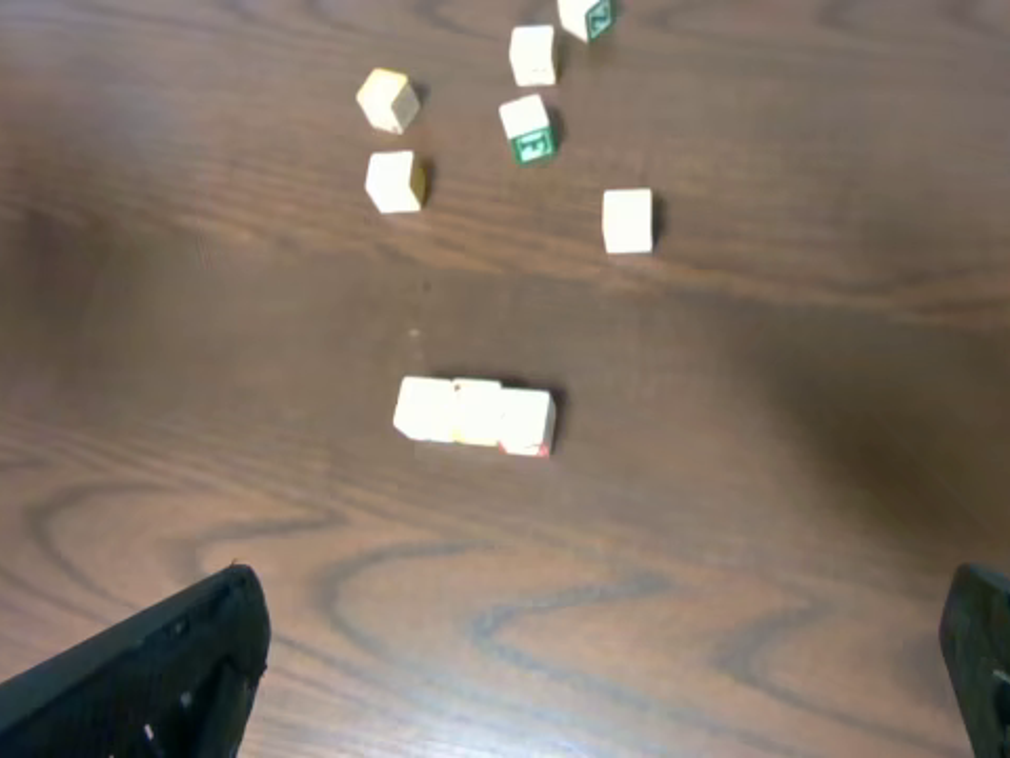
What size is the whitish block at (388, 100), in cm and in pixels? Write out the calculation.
Physical size ~ 4.2 cm
Edges: (373, 124), (404, 77)
Apparent size = sqrt((404 - 373)**2 + (124 - 77)**2) = 56 px
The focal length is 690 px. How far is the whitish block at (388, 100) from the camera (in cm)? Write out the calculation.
Depth = focal length * physical size / apparent size = 690 * 4.2 / 56 = 51.8 cm
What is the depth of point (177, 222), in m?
0.51
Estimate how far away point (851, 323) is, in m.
0.42
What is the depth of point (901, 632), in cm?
35.2
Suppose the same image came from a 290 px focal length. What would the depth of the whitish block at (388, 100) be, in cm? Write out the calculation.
Depth = focal length * physical size / apparent size = 290 * 4.2 / 56 = 21.8 cm
